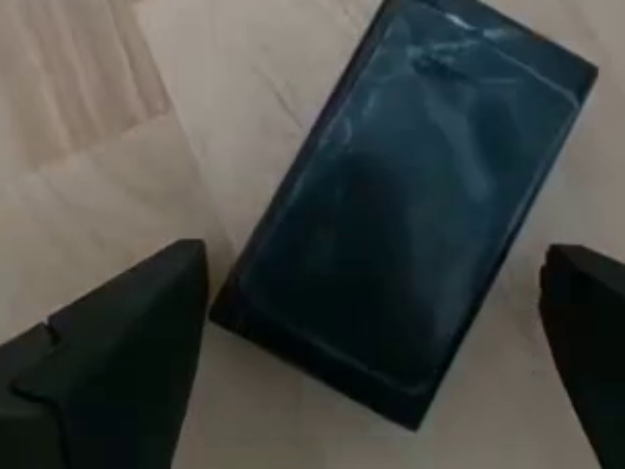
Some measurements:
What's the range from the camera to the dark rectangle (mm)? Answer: 95 mm
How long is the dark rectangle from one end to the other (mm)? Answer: 59 mm
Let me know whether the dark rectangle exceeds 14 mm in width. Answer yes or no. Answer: yes
